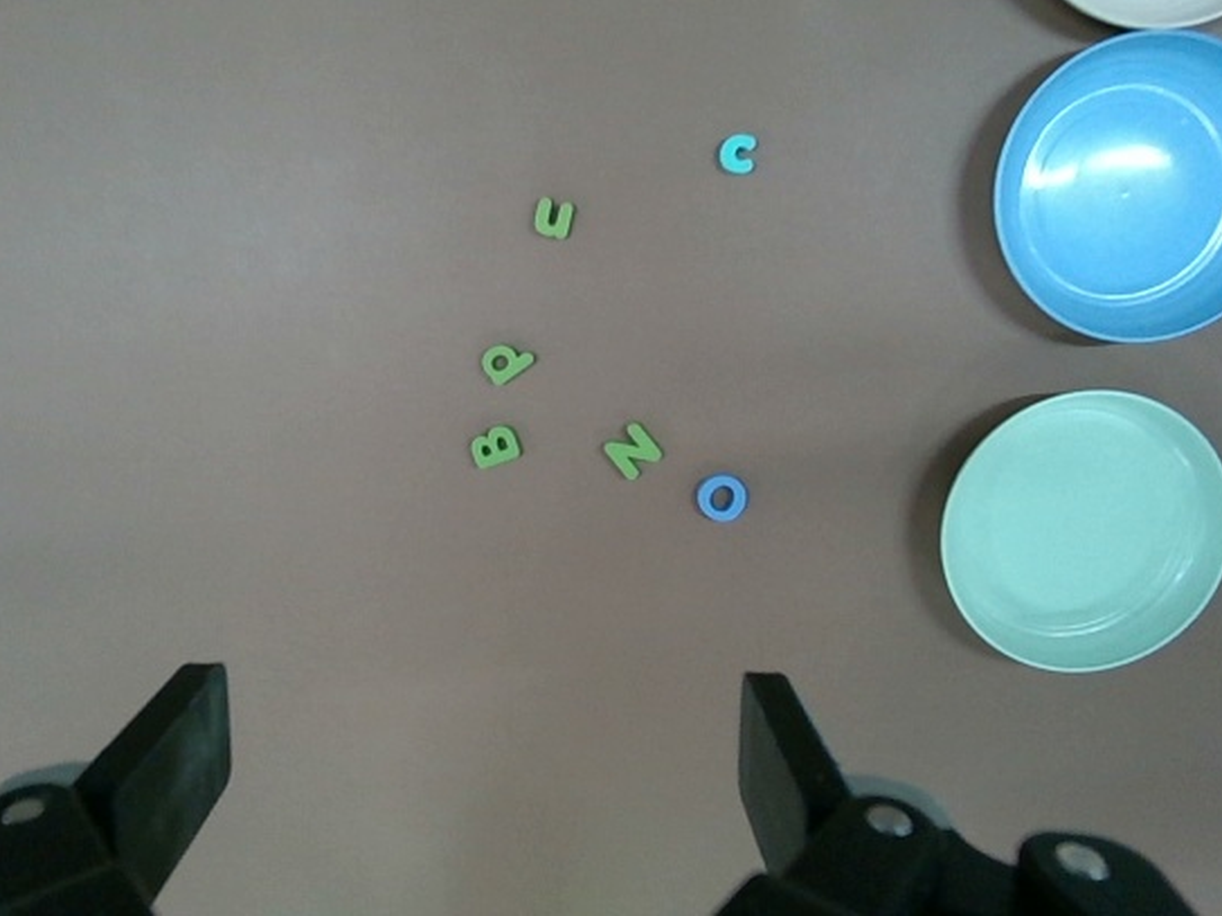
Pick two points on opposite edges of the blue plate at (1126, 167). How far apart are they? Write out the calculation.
True span ≈ 19.6 cm
Opposite edges: (1124, 34), (1124, 340)
Apparent span = 340 - 34 = 306 px
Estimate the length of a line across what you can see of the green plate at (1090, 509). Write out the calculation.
True span ≈ 19.6 cm
Opposite edges: (1089, 392), (1089, 669)
Apparent span = 669 - 392 = 277 px
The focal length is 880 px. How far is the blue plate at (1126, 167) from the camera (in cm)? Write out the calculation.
Depth = focal length · true span / apparent span = 880 · 19.6 / 306 = 56.4 cm
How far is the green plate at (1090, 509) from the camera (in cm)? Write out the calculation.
Depth = focal length · true span / apparent span = 880 · 19.6 / 277 = 62.3 cm
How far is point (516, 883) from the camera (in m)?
0.658
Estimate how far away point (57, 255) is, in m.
0.601
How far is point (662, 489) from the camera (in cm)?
61.6
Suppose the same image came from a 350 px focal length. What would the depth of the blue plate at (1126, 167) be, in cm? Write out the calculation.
Depth = focal length · true span / apparent span = 350 · 19.6 / 306 = 22.4 cm
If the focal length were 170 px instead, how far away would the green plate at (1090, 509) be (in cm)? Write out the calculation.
Depth = focal length · true span / apparent span = 170 · 19.6 / 277 = 12.0 cm
